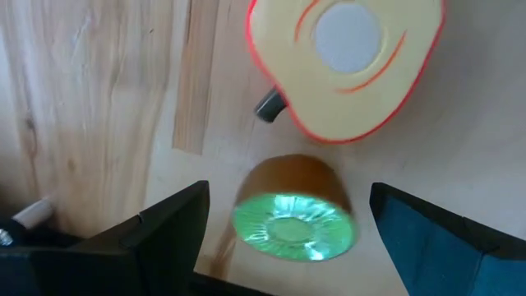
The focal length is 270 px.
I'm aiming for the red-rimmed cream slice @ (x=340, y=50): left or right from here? Right.
